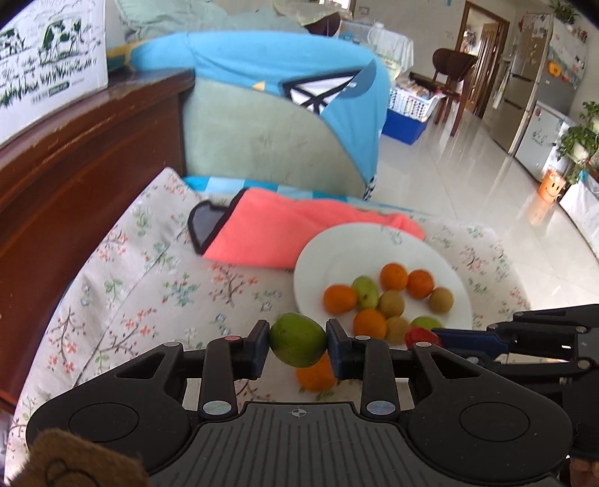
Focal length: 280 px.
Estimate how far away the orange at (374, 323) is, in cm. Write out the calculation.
Actual size ≈ 3.0 cm
Opposite edges: (353, 320), (387, 325)
Size in the image = √((387 − 353)² + (325 − 320)²) = 34 px
Depth = focal length × actual size ÷ size in the image = 280 × 3.0 ÷ 34 = 24.7 cm
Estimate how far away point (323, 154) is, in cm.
40.7
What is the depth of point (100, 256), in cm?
24.1
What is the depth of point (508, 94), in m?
2.11
